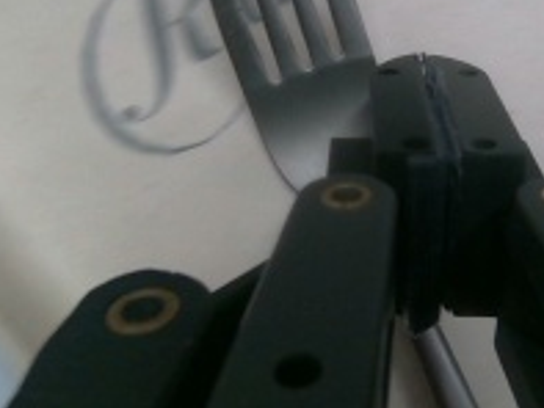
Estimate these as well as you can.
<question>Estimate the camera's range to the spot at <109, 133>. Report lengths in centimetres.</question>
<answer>approx. 10.6 centimetres</answer>
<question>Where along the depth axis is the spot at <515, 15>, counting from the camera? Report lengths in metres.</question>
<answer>approx. 0.106 metres</answer>
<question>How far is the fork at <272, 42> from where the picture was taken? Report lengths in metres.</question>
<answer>approx. 0.106 metres</answer>
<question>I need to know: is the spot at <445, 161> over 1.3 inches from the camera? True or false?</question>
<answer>true</answer>
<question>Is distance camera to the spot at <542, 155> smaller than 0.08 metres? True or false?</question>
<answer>false</answer>
